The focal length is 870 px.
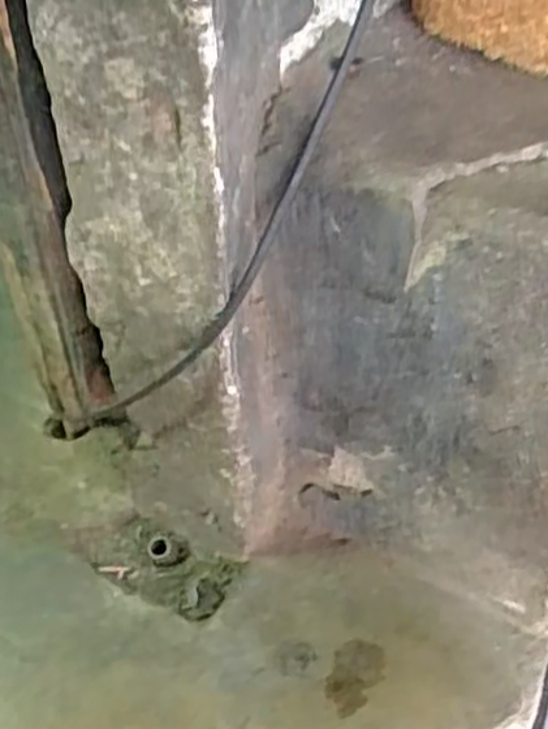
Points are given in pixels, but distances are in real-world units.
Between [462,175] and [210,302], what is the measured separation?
0.14m

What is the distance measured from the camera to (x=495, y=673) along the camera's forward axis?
1.598ft

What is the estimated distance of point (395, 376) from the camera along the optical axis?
0.44 meters

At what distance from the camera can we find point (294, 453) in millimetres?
528

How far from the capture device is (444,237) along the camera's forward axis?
376mm

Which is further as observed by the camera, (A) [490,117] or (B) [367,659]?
(B) [367,659]

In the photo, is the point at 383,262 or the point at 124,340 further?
the point at 124,340

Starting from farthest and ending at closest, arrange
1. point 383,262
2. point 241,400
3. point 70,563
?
point 70,563 → point 241,400 → point 383,262

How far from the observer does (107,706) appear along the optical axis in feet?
1.61

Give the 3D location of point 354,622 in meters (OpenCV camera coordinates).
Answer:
(0.049, 0.157, 0.515)

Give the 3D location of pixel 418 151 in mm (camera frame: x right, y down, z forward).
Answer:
(65, -94, 386)

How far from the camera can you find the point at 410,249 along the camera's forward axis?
387mm

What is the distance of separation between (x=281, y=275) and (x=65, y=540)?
25.6 cm

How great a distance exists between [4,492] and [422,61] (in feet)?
1.28

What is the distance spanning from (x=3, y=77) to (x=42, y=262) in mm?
106

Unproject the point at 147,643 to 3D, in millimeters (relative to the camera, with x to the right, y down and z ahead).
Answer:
(-74, 167, 519)

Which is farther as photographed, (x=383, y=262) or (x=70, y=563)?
(x=70, y=563)

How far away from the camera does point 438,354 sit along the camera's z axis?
1.374 feet

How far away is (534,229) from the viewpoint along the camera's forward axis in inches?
14.01

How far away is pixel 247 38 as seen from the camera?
14.66 inches

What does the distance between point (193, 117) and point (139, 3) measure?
0.04 meters

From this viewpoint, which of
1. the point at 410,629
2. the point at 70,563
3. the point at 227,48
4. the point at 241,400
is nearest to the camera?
the point at 227,48
